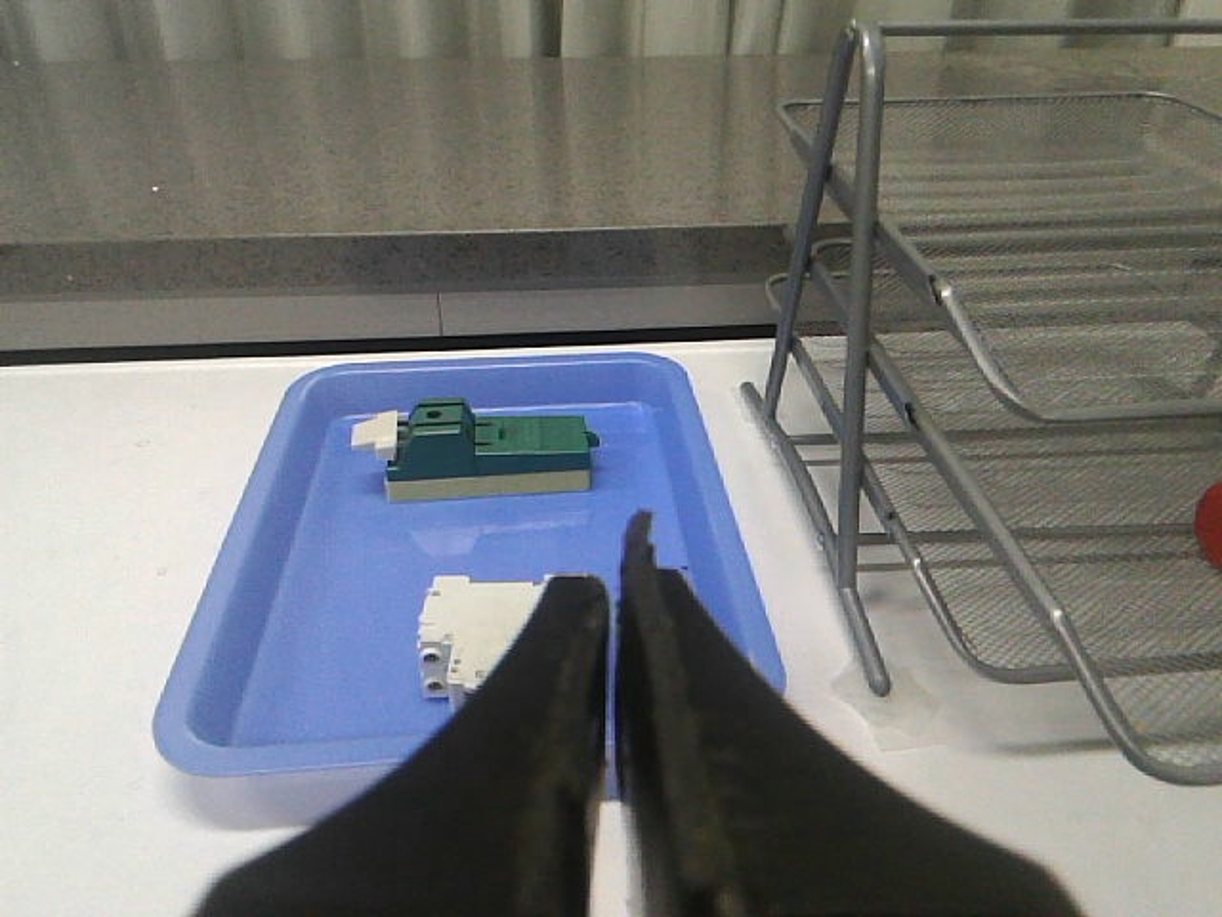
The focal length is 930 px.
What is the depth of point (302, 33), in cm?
114.7
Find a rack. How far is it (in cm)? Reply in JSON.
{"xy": [860, 344], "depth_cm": 42.6}
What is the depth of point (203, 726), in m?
0.388
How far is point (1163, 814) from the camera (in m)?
0.381
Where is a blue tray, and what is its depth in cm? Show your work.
Position in the image: (289, 575)
Opposite edges: (202, 596), (726, 493)
Size in pixels = √((726 - 202)² + (596 - 493)²) = 534 px
Actual size ≈ 26.8 cm
Depth = focal length · actual size / size in pixels = 930 · 26.8 / 534 = 46.7 cm
